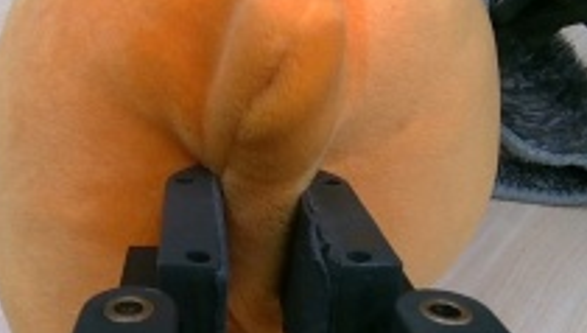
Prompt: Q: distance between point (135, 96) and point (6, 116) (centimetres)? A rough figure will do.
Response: approx 3 centimeters

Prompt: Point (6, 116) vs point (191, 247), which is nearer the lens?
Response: Point (191, 247) is the nearer one.

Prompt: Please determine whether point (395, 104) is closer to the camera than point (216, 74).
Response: no

